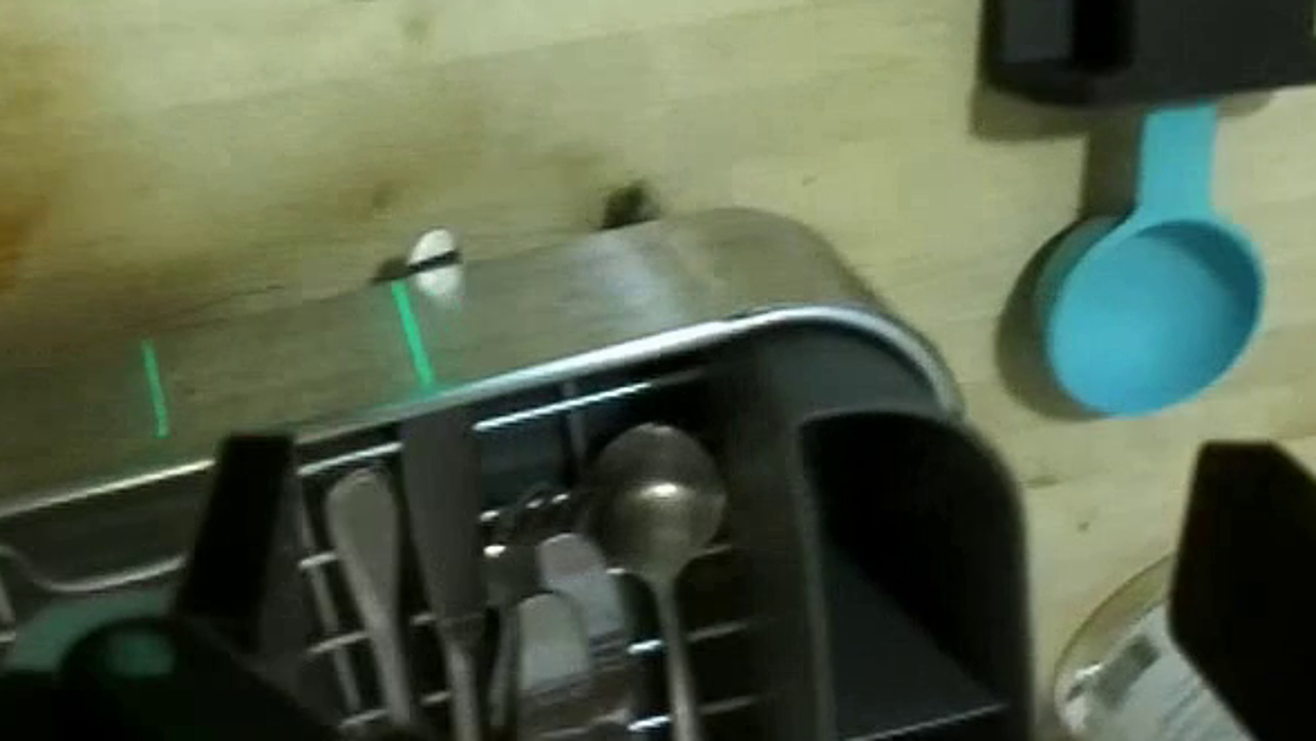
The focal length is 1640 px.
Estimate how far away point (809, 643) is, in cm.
40.2
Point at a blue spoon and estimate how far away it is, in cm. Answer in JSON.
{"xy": [1151, 283], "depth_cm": 52.8}
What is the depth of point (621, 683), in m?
0.47
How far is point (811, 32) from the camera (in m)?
0.49
